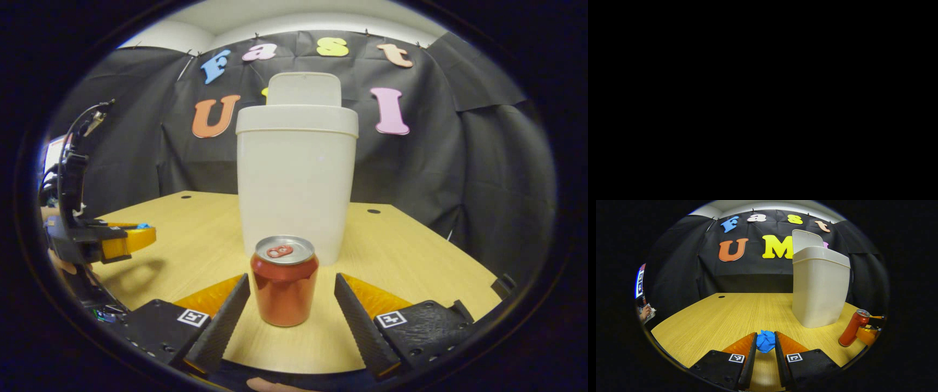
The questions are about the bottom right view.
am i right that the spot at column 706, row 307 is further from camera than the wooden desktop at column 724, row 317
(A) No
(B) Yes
(B)
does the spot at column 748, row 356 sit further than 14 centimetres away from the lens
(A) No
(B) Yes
(A)
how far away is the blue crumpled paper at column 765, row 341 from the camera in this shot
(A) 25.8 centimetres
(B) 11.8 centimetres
(B)
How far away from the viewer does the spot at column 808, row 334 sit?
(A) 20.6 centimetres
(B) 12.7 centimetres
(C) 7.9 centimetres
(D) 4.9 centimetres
(A)
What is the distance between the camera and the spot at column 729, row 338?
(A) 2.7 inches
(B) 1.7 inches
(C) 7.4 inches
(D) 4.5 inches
(C)
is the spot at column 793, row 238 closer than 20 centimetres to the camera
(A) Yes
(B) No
(B)
